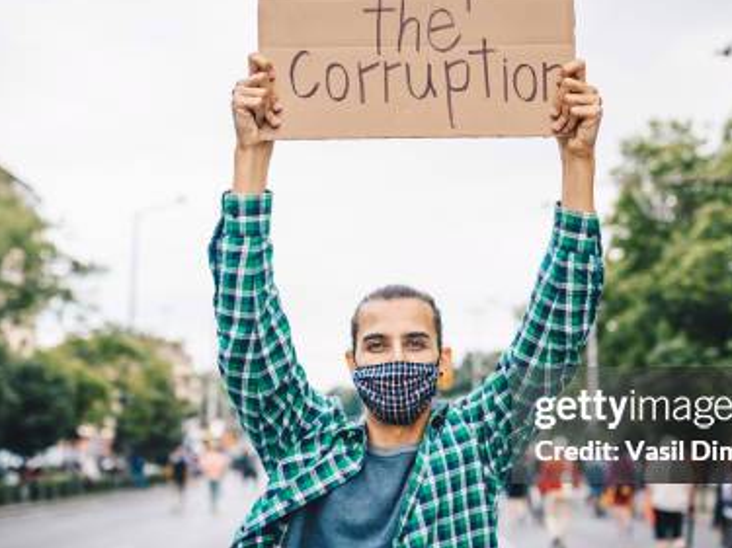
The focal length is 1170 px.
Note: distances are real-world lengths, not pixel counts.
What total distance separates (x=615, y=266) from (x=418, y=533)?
38.7 metres

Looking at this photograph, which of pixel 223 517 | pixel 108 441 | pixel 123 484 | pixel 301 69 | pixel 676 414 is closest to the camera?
pixel 301 69

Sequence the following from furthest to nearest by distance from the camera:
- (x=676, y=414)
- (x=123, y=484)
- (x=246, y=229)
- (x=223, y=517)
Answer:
1. (x=123, y=484)
2. (x=223, y=517)
3. (x=676, y=414)
4. (x=246, y=229)

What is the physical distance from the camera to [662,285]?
33.7 m

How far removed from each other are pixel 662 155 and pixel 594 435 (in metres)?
35.0

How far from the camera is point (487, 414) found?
2.56 m

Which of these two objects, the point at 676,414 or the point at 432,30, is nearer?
the point at 432,30

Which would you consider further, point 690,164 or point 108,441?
point 108,441

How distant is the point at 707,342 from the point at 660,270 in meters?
3.11

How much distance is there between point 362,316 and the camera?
2.57 m

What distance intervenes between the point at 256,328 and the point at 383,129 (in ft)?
2.39

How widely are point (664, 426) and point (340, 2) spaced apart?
2540 mm

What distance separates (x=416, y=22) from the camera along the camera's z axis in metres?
2.98

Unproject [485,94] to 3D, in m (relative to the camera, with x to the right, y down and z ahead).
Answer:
(0.30, -0.45, 2.91)

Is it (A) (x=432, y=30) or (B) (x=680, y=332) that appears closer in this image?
(A) (x=432, y=30)

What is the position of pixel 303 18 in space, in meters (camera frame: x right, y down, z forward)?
(-0.15, -0.63, 2.93)

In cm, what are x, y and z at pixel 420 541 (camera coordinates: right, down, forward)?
(11, 53, 231)

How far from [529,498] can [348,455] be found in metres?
25.2

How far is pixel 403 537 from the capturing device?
2.32 meters

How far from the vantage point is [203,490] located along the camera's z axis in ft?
176

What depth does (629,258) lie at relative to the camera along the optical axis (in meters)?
39.5

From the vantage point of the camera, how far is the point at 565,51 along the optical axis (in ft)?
9.54

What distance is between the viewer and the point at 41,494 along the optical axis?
39.0 metres
